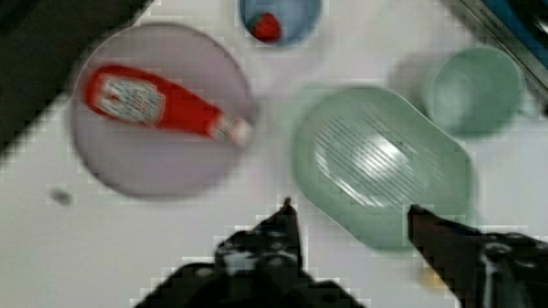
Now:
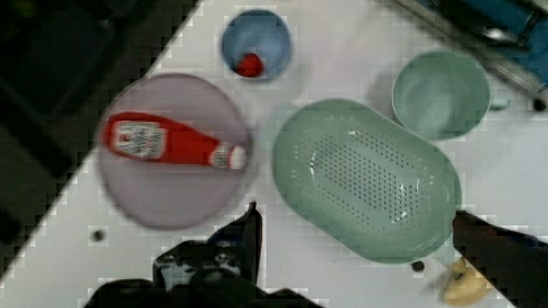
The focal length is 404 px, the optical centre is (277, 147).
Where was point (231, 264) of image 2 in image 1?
on the gripper
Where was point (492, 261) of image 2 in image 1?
on the gripper
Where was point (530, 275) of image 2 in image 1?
on the gripper
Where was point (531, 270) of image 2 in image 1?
on the gripper
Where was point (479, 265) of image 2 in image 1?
on the gripper
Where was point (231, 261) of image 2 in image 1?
on the gripper
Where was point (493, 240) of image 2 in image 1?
on the gripper
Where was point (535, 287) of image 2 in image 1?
on the gripper
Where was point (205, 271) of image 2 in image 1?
on the gripper
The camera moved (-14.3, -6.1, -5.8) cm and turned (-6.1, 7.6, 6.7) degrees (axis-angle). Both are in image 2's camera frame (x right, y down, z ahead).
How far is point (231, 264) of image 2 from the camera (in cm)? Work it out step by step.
Same point in image 1: it moves with the camera, so can't triangulate
Estimated depth ≈ 10.9 cm
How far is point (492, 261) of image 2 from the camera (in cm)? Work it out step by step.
Same point in image 1: it moves with the camera, so can't triangulate
Estimated depth ≈ 14.3 cm
